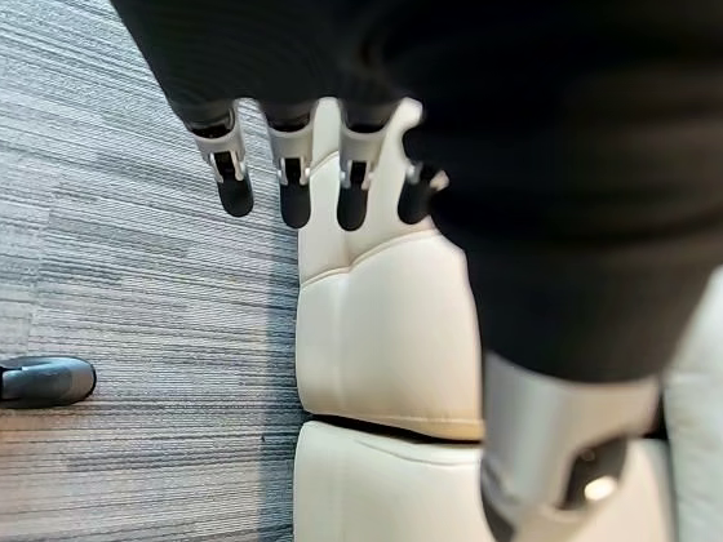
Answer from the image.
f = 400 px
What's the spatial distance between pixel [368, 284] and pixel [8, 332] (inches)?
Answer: 18.4 inches
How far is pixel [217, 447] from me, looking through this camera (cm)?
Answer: 60.4 centimetres
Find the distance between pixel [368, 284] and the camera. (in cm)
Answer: 51.0 centimetres
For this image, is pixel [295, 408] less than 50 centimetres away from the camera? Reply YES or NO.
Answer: NO
